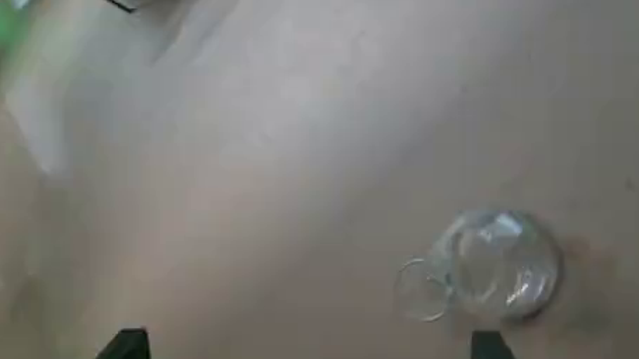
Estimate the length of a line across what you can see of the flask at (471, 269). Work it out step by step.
Actual size ≈ 13.3 cm
Edges: (399, 269), (562, 269)
Size in the image = 562 − 399 = 163 px
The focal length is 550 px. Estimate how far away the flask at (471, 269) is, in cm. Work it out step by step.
Depth = focal length × actual size / size in the image = 550 × 13.3 / 163 = 44.9 cm
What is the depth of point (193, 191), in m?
0.608
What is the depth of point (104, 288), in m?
0.674
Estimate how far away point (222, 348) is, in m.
0.568
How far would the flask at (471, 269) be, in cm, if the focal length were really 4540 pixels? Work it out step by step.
Depth = focal length × actual size / size in the image = 4540 × 13.3 / 163 = 370.4 cm
